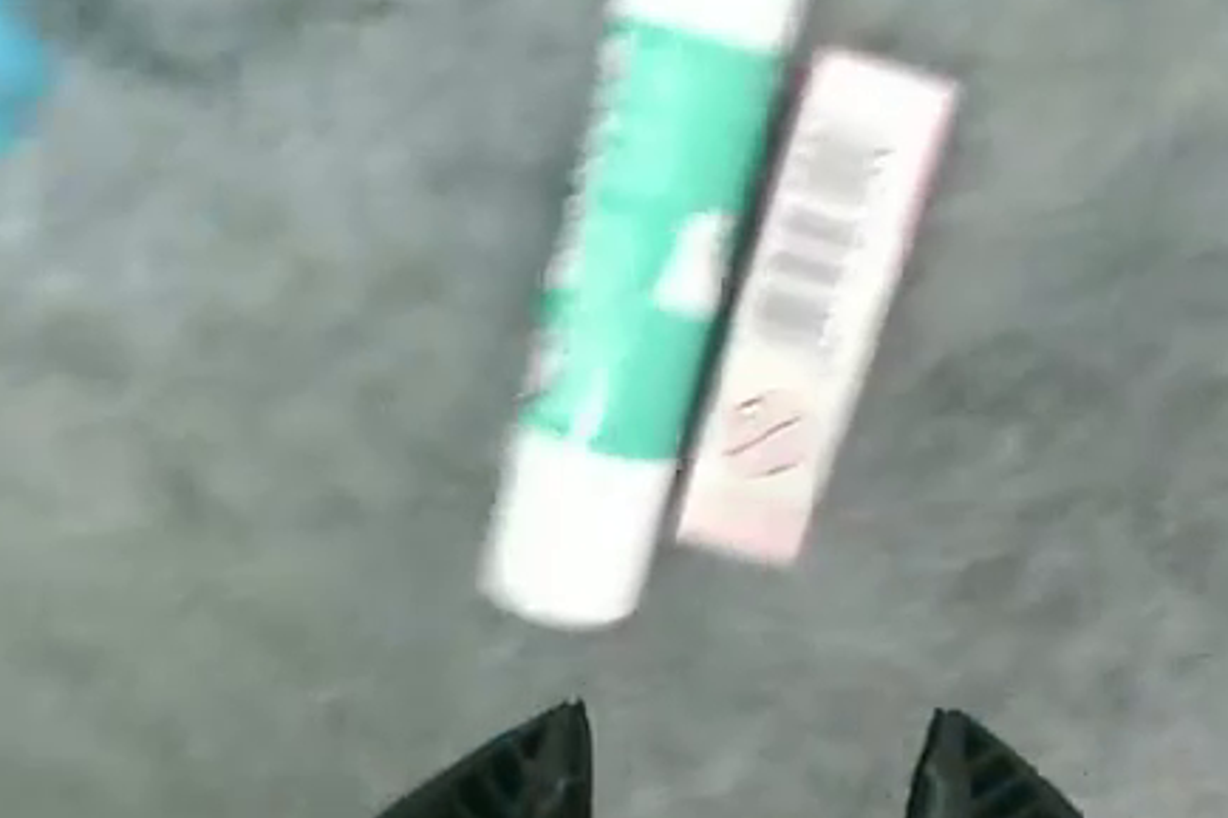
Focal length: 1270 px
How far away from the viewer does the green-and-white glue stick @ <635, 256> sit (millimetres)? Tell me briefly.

In camera coordinates, the green-and-white glue stick @ <635, 256> has a depth of 152 mm.

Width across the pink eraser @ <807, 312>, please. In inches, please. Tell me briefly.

The pink eraser @ <807, 312> is approximately 0.7 in in width.

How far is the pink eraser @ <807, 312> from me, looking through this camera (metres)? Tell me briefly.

Along the camera's viewing axis, the pink eraser @ <807, 312> is 0.158 m out.

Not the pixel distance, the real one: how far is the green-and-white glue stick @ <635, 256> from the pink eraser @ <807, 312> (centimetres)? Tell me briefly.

Going straight from the green-and-white glue stick @ <635, 256> to the pink eraser @ <807, 312> covers 2.3 cm.

